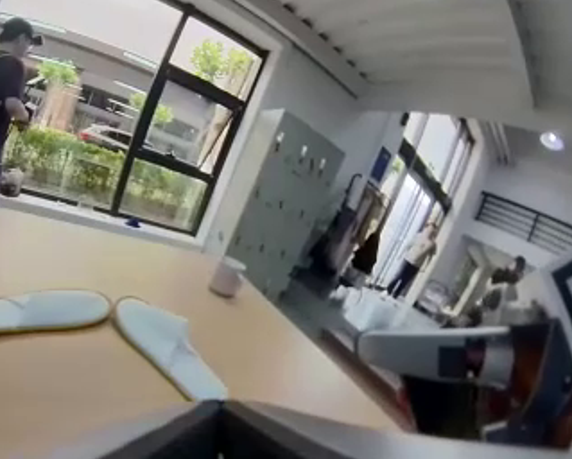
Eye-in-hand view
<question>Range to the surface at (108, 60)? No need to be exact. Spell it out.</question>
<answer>One hundred seventy-nine centimetres</answer>
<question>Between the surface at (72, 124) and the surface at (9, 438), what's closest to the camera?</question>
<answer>The surface at (9, 438)</answer>
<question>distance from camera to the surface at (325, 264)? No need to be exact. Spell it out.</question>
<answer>Three hundred twenty centimetres</answer>
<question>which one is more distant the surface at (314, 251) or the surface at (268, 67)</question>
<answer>The surface at (314, 251)</answer>
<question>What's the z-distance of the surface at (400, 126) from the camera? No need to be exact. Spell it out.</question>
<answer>Three hundred seventy-five centimetres</answer>
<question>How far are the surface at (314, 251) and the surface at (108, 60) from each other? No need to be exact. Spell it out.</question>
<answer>Two hundred eighty-five centimetres</answer>
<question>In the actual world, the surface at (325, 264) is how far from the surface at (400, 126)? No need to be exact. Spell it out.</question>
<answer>Two hundred twenty-two centimetres</answer>
